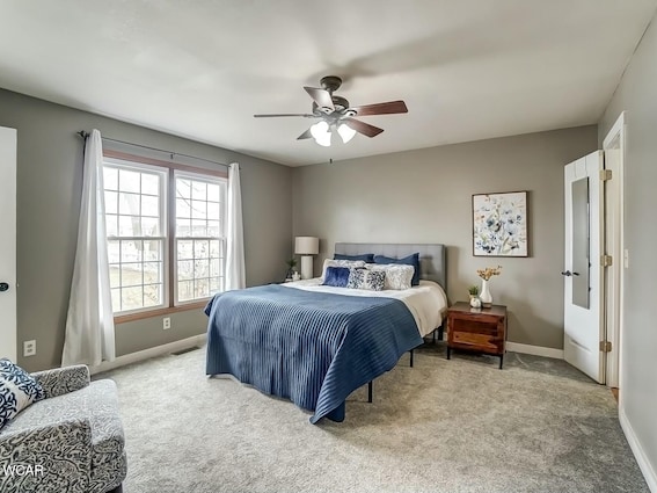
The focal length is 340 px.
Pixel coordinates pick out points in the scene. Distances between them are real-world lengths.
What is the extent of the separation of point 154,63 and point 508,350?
178 inches

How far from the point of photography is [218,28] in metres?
1.99

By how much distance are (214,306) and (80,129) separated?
2.14 metres

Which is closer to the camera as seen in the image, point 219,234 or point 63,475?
point 63,475

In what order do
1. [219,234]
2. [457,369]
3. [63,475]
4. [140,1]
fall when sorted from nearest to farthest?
[63,475]
[140,1]
[457,369]
[219,234]

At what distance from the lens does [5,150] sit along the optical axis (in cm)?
258

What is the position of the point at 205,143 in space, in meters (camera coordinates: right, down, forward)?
(-1.59, -1.33, 4.41)

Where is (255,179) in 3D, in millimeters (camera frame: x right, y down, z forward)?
(-1106, -1018, 5170)

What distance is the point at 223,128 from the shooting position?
12.4 ft

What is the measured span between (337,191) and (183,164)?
2.28m

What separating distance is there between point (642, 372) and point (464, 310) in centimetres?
176

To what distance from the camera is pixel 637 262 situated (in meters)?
2.09

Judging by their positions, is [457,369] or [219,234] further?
[219,234]

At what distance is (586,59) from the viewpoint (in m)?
2.36

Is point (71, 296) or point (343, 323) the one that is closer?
point (343, 323)

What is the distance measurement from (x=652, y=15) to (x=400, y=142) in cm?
262

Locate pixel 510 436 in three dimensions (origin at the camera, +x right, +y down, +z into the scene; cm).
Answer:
(120, 125, 226)

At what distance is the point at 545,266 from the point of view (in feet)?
12.7

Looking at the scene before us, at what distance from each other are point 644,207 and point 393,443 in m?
2.05

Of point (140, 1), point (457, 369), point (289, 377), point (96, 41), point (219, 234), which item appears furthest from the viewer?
point (219, 234)

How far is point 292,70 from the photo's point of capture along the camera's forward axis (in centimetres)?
248

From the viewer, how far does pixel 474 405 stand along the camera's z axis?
8.84 ft

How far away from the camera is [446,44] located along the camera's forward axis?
2156 mm
